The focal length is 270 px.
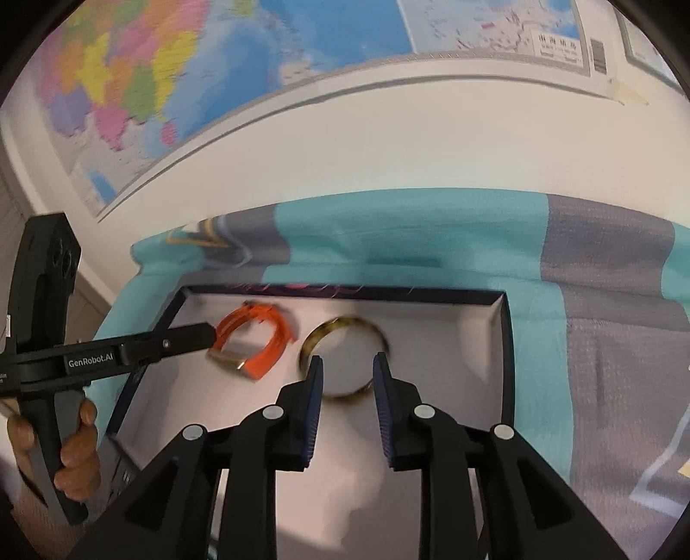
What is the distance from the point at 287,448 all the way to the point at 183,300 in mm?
246

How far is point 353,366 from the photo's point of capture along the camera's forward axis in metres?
0.166

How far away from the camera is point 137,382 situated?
189 mm

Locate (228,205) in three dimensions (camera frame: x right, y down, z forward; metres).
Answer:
(-0.144, -0.112, 0.286)

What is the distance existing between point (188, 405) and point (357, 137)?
0.263m

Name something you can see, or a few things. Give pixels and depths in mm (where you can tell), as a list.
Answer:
- box [508, 345]: 117 mm
- bangle [341, 321]
- map [216, 56]
- watch [276, 351]: 181 mm

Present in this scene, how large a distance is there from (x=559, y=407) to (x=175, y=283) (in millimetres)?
437

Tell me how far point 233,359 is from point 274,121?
200mm

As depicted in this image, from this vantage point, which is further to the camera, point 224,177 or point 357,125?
point 224,177

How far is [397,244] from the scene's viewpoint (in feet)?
0.746

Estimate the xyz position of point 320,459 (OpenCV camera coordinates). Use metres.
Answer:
(-0.016, 0.095, 0.133)

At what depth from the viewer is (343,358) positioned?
17.2 centimetres

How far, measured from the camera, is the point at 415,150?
179 millimetres

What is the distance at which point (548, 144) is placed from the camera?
130mm

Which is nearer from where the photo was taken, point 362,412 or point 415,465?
point 415,465

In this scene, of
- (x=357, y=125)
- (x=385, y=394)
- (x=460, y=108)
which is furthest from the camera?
(x=357, y=125)

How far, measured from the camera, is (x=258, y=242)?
291mm

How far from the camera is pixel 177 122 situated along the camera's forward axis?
7.84 inches
